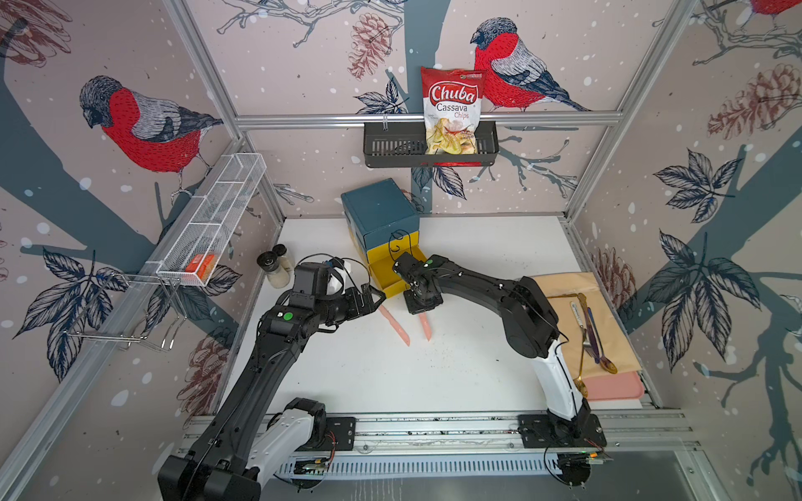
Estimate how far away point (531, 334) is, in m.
0.536
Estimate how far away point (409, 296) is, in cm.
85.8
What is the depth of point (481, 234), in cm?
117.0
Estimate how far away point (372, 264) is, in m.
0.989
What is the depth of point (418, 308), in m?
0.840
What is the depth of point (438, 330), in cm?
92.6
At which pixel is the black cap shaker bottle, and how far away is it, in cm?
(268, 261), 94.9 cm
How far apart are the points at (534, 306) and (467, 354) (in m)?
0.356
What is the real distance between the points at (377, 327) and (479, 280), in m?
0.435
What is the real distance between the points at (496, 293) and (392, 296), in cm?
47.8
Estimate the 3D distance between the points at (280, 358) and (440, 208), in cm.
90.8
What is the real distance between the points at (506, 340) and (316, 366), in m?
0.546
